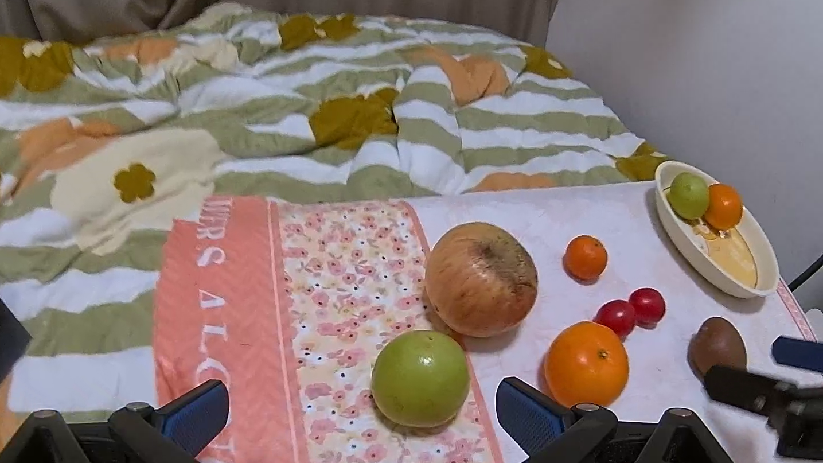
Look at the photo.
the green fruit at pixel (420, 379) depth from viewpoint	8.3 in
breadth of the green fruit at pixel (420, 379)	2.1 in
